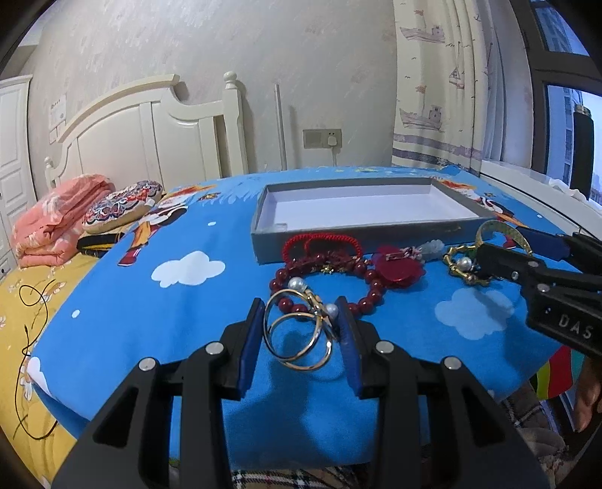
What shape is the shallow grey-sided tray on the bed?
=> The tray is rectangular.
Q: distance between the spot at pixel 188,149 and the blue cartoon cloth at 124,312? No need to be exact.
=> Around 984 mm, point to point.
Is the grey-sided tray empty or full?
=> It looks empty.
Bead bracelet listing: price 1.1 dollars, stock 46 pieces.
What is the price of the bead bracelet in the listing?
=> The bead bracelet is priced at 1.1 dollars.
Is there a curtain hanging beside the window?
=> Yes, there is.
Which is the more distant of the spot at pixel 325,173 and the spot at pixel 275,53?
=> Probably the spot at pixel 275,53.
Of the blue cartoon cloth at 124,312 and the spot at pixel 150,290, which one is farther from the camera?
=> The spot at pixel 150,290, by depth.
